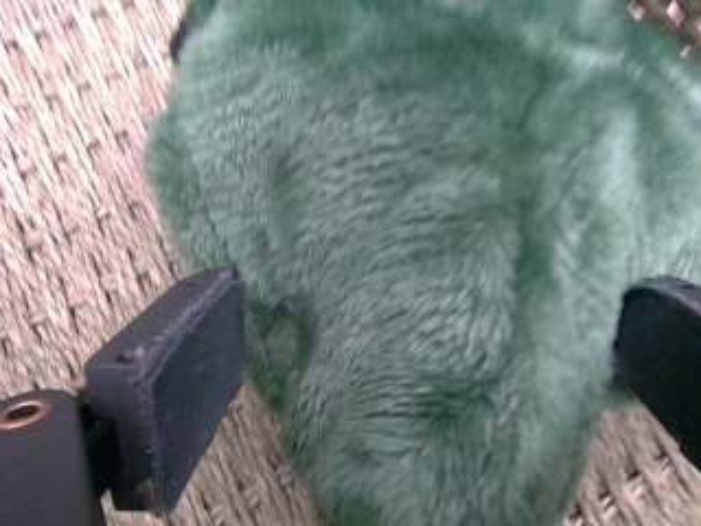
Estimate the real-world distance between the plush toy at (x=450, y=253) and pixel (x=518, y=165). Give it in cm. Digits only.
2.6
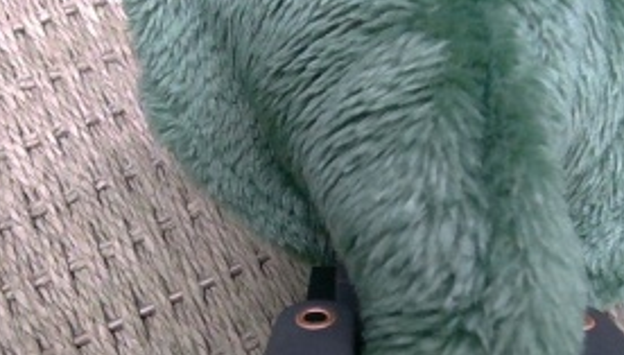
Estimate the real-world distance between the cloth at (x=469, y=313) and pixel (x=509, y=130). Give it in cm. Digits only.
2.6
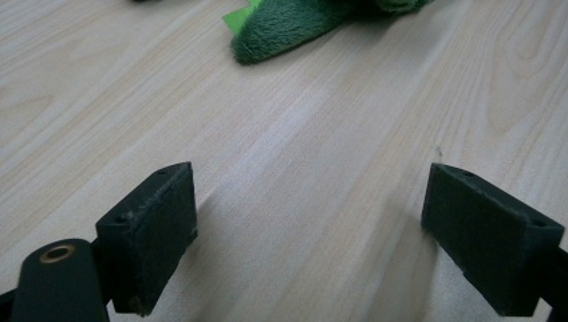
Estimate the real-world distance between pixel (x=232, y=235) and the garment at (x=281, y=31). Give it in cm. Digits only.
9.3
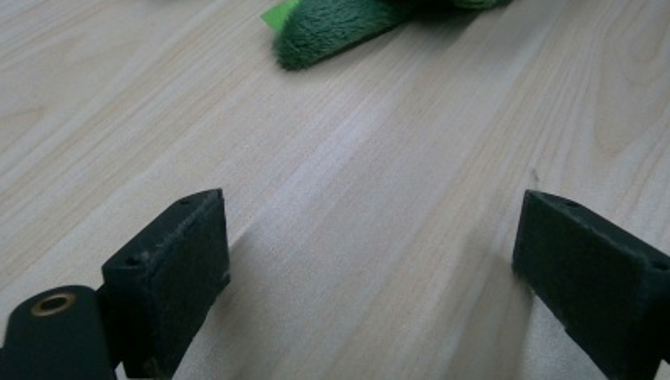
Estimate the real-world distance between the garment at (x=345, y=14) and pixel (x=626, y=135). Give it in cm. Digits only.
10.7
